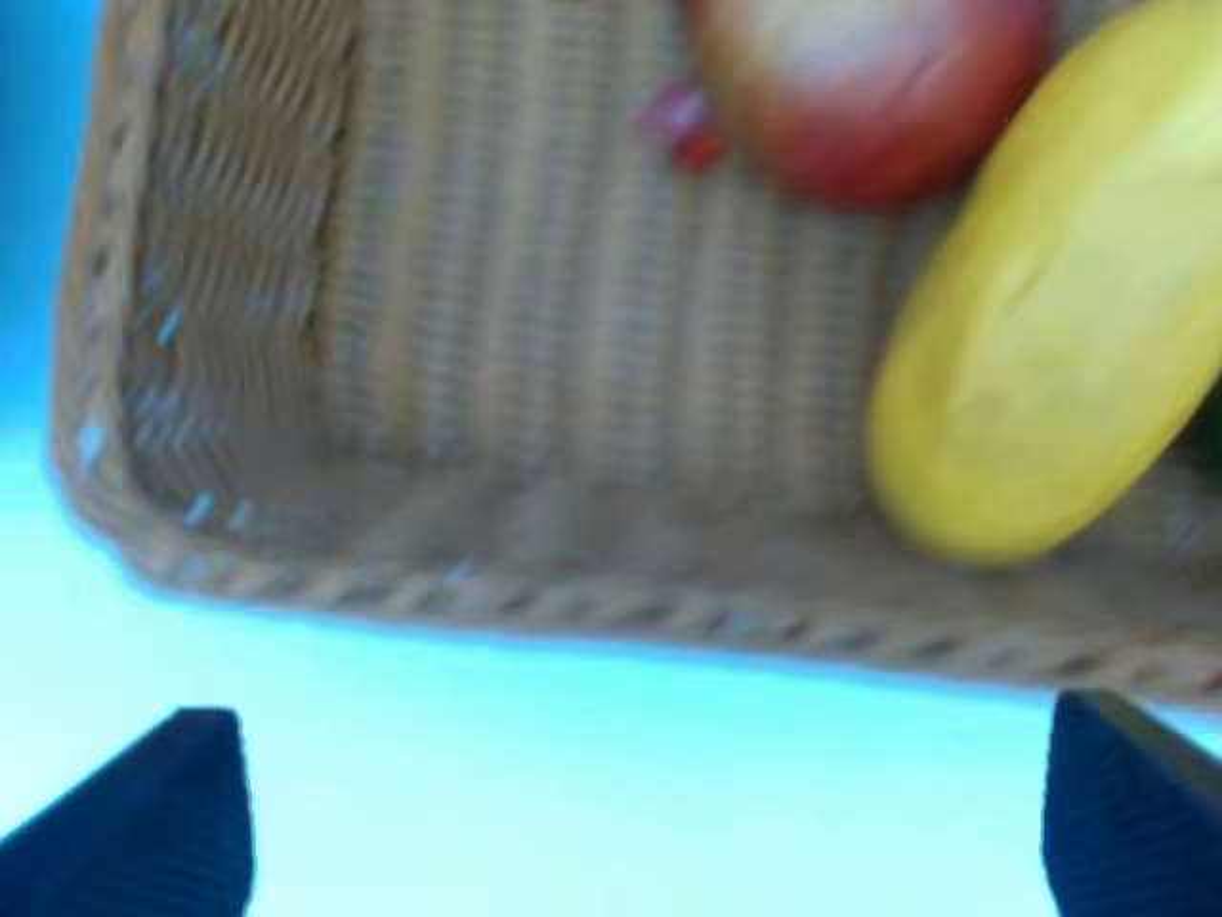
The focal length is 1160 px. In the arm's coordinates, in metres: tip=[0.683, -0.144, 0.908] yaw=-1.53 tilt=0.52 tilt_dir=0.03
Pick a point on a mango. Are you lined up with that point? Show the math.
Mango: at (1053, 327)
Where the gripper would land: (596, 668)
Offset right in the picture ≈ 0.085 m
Offset up in the picture ≈ 0.068 m
Picture right, in the arm's axes = (cos(yaw), sin(yaw)) = (cos(-1.53), sin(-1.53)) = (0.041, -0.999)
Picture up, in the arm's axes = (-sin(yaw), cos(yaw)) = (0.999, 0.041)
Move = offset right × picture right + offset up × picture up = 0.085 × (0.041, -0.999) + 0.068 × (0.999, 0.041) = (0.071, -0.082) m
Target = tip + move = (0.683, -0.144) + (0.071, -0.082) = (0.754, -0.226) m
Length of the move = √(0.071² + (-0.082)²) = 0.108 m
Lined up (within 0.02 m)? 0.108 ≥ 0.02, so no
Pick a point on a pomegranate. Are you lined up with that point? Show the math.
Pomegranate: at (871, 98)
Where the gripper would land: (596, 668)
Offset right in the picture ≈ 0.055 m
Offset up in the picture ≈ 0.120 m
Picture right, in the arm's axes = (cos(yaw), sin(yaw)) = (cos(-1.53), sin(-1.53)) = (0.041, -0.999)
Picture up, in the arm's axes = (-sin(yaw), cos(yaw)) = (0.999, 0.041)
Move = offset right × picture right + offset up × picture up = 0.055 × (0.041, -0.999) + 0.120 × (0.999, 0.041) = (0.122, -0.050) m
Target = tip + move = (0.683, -0.144) + (0.122, -0.050) = (0.805, -0.194) m
Length of the move = √(0.122² + (-0.050)²) = 0.132 m
Lined up (within 0.02 m)? 0.132 ≥ 0.02, so no
